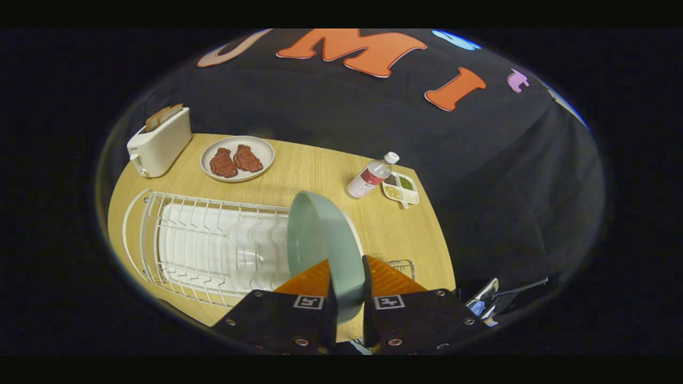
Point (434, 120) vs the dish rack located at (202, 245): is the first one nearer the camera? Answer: no
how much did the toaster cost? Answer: can't tell from the photo
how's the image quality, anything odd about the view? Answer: It's a strongly distorted fisheye view with black around the edges, but the table area is well lit.
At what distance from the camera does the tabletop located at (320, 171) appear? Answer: It's roughly 44.7cm from the lens.
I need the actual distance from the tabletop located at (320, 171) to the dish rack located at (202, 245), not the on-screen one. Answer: 34.3cm
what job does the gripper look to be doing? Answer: moving a dish at the rack
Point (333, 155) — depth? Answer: 49.4cm, roughly.
